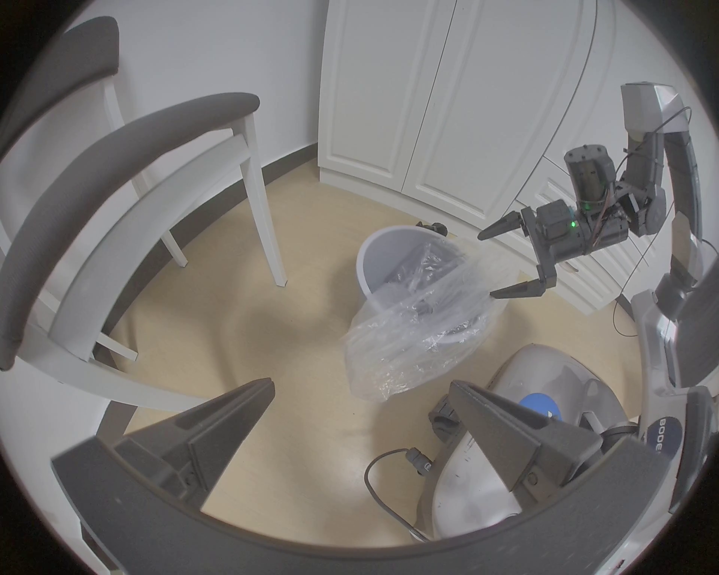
Q: Is the spot at x=264, y=276 less than 0.3 m away from where the picture was taken?
A: No.
Q: I'd like the distance from the camera to the spot at x=316, y=341. Give it in meters.
A: 0.449 m.
Q: I'm trying to tell which is farther from the camera, the spot at x=325, y=448 or the spot at x=255, y=147.
A: The spot at x=325, y=448.
Q: Find the depth of the spot at x=291, y=226. Give it in meters.
A: 0.664 m.
Q: Which is closer: the spot at x=521, y=396, the spot at x=380, y=219?
A: The spot at x=521, y=396.
